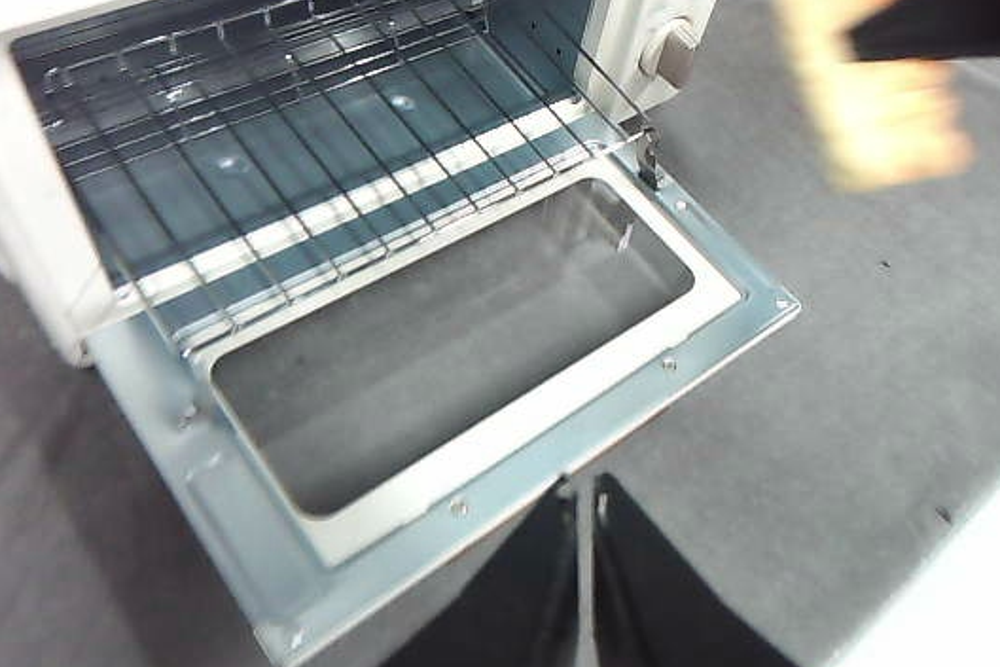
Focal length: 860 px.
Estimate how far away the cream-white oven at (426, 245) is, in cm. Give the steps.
Actual span ~ 32.4 cm
Edge pixels: (3, 268), (722, 230)
Apparent span = sqrt((722 - 3)**2 + (268 - 230)**2) = 720 px
Distance = focal length * actual span / apparent span = 860 * 32.4 / 720 = 38.7 cm
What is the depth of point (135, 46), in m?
0.427
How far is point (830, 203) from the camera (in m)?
0.553
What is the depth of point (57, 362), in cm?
39.1
